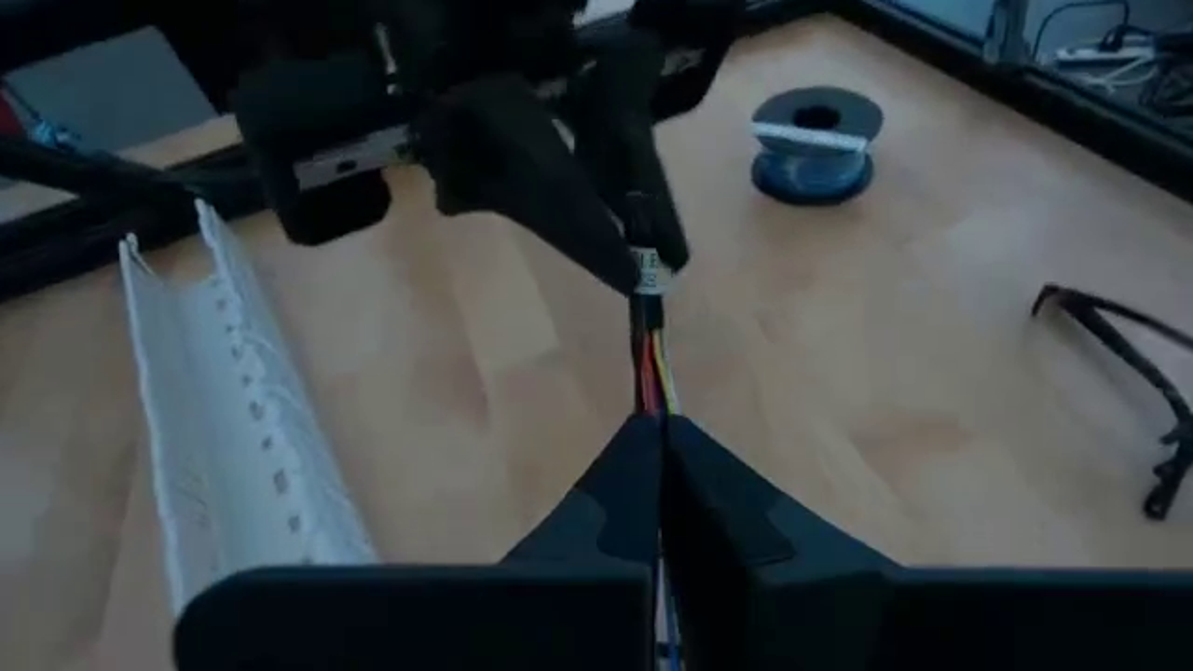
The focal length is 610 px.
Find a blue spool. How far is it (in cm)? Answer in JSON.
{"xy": [817, 123], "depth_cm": 33.3}
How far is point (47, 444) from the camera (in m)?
0.312
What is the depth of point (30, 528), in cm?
27.9
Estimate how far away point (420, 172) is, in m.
0.429
